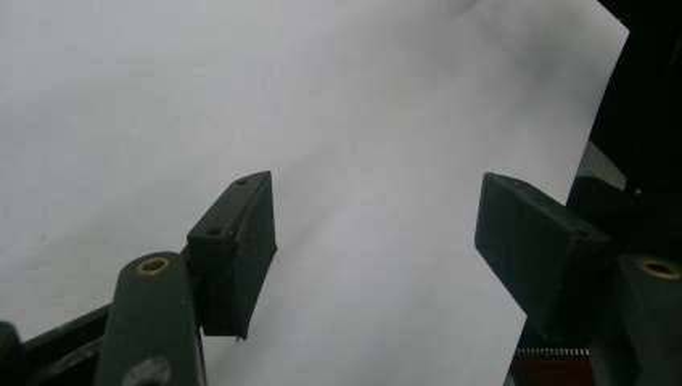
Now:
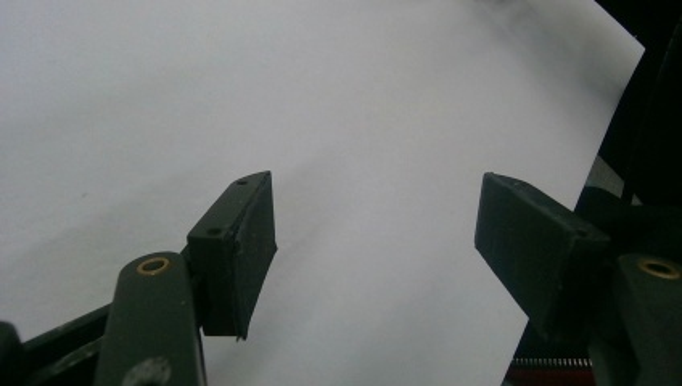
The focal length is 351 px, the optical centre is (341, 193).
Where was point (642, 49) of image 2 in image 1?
[627, 31]
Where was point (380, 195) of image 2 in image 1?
[370, 206]
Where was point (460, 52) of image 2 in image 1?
[446, 47]
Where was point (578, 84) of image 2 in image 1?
[565, 73]
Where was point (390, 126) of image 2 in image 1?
[377, 131]
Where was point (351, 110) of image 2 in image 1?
[336, 117]
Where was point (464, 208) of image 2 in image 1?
[456, 212]
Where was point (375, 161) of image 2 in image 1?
[364, 170]
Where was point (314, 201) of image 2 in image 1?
[303, 218]
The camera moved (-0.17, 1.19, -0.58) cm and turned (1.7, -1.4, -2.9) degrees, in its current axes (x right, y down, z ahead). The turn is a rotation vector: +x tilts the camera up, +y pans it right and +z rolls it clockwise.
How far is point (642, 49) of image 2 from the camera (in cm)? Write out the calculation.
Same point in image 1: (627, 31)
Lens distortion: small
Without the rotation = (627, 31) rotated by (-1.7, 1.4, 2.9) degrees = (645, 55)
Parallax in y = 55 - 49 = 6 px, too small to triangulate
Estimated depth ~ 43.5 cm
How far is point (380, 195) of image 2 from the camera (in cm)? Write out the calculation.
Same point in image 1: (370, 206)
Lens distortion: small
Without the rotation = (370, 206) rotated by (-1.7, 1.4, 2.9) degrees = (378, 218)
Parallax in y = 218 - 195 = 23 px
Pixels from centre = 218 - 193 = 25 px
Depth = (focal length * move down - pixels from centre * move ahead) / parallax = (351 * 1.19 - 25 * (-0.58)) / 23 = (417.69 - (-14.5)) / 23 = 432.19 / 23 = 18.8 cm
